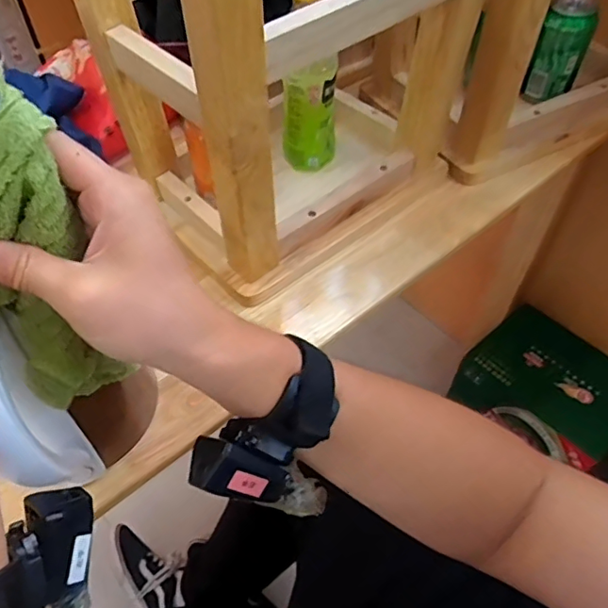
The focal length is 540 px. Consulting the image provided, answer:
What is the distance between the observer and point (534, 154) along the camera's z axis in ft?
2.305

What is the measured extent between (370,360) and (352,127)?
0.809 metres

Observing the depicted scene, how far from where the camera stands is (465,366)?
42.64 inches

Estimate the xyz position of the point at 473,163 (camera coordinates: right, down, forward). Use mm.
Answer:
(200, -167, 668)

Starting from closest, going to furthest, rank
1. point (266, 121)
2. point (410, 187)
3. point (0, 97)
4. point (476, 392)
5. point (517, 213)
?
point (0, 97) < point (266, 121) < point (410, 187) < point (517, 213) < point (476, 392)

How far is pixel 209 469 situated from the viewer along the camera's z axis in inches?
11.87

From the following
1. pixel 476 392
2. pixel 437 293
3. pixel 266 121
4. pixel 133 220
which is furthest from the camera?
pixel 437 293

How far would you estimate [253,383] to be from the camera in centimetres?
29.1

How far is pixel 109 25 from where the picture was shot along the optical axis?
488 mm

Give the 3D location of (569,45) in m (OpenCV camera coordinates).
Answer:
(0.319, -0.312, 0.692)

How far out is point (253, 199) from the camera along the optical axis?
471 mm

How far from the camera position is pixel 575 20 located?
66.4 cm

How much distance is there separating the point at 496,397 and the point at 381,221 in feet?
1.912

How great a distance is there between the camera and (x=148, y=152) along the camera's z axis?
23.27 inches

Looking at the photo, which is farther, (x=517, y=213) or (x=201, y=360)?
(x=517, y=213)

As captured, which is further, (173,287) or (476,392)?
(476,392)

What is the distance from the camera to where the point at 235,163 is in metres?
0.436

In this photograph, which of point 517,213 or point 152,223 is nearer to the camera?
point 152,223

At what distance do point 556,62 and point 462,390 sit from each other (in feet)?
1.998

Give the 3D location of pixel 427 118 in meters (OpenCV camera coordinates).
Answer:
(0.137, -0.209, 0.628)

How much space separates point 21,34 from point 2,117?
220.5 cm

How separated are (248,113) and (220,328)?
20.3 cm

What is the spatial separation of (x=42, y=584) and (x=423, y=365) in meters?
1.232
